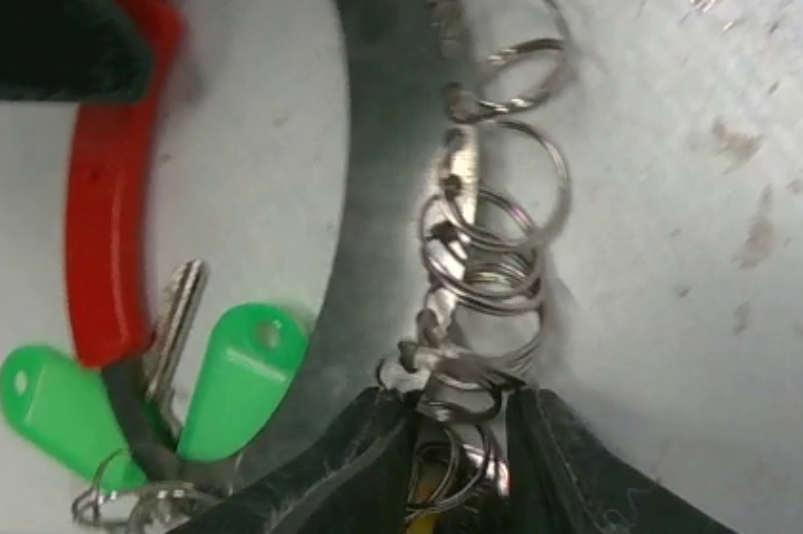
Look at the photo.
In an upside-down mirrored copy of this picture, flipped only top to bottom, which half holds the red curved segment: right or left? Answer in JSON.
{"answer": "left"}

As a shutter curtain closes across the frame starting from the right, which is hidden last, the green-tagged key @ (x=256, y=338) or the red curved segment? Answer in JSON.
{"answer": "the red curved segment"}

